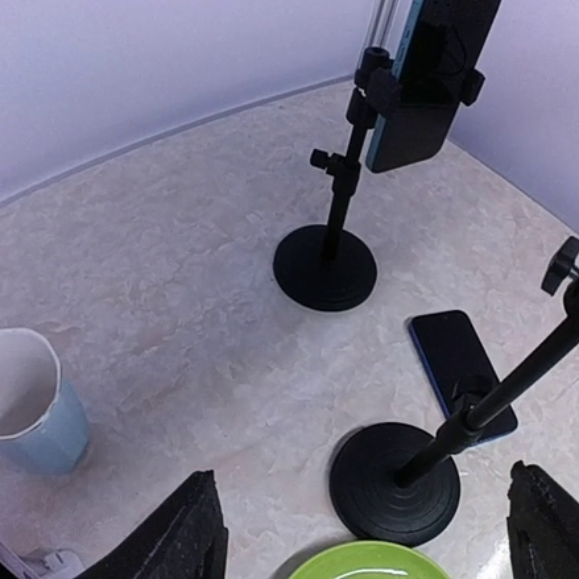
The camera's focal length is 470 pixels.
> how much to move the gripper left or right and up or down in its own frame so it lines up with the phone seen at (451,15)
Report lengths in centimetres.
Right by 5.4 centimetres, up by 11.1 centimetres.
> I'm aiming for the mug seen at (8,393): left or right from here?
Left.
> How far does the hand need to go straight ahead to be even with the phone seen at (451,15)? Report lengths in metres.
0.221 metres.
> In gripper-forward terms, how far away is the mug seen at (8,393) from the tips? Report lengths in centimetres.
14.2 centimetres.
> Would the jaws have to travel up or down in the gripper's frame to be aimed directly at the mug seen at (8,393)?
Down.
